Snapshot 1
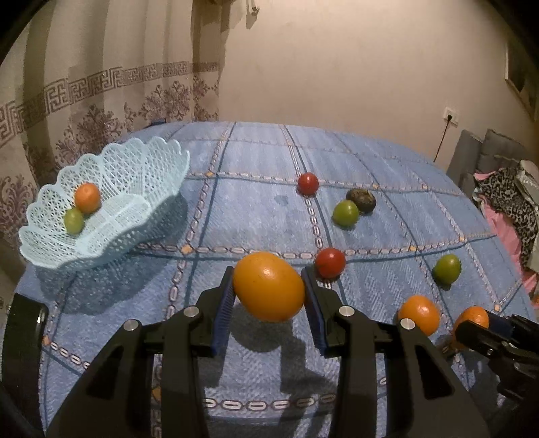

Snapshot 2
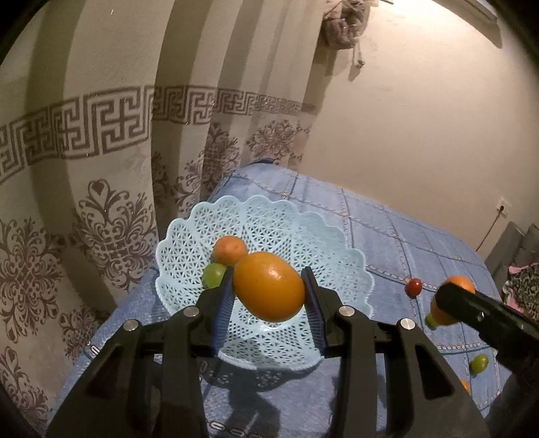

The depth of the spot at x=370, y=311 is 0.163 meters.
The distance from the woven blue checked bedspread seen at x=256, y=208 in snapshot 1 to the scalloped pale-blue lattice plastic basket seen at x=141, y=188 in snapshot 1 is 0.150 meters.
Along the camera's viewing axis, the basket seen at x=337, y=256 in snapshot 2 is 0.242 meters out.
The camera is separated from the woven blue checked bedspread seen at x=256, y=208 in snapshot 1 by 0.228 meters.
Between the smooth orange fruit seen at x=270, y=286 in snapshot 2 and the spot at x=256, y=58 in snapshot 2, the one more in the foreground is the smooth orange fruit seen at x=270, y=286 in snapshot 2.
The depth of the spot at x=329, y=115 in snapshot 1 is 1.001 meters.
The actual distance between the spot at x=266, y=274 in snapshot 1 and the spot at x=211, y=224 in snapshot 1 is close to 0.120 meters.
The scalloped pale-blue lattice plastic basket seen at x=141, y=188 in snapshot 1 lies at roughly 0.227 meters from the camera.
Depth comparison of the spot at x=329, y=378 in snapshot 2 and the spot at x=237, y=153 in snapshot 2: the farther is the spot at x=237, y=153 in snapshot 2.
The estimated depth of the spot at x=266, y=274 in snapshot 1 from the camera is 0.099 meters.
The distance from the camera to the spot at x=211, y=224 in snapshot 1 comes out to 0.203 meters.
